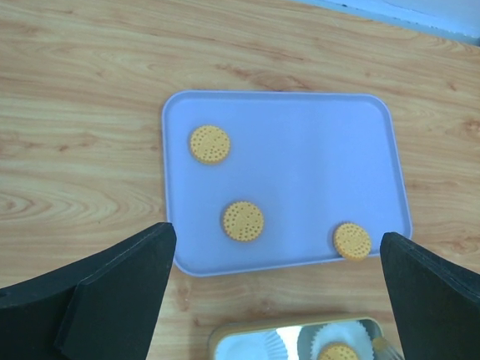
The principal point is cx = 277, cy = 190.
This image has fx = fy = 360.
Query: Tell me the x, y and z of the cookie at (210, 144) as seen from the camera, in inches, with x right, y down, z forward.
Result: (-3.2, -2.1, 17.0)
